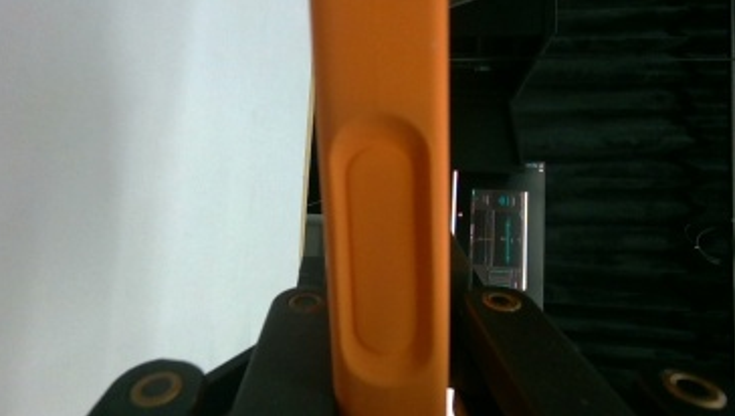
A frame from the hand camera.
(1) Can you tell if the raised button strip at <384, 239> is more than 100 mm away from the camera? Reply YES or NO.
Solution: NO
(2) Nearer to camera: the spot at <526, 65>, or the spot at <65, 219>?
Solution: the spot at <65, 219>
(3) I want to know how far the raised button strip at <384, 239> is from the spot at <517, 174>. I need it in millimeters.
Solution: 1753 mm
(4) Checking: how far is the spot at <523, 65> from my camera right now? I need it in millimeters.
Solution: 1793 mm
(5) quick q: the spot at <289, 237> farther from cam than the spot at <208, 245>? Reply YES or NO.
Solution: YES
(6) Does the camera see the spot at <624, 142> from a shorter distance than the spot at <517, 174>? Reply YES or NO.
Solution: NO
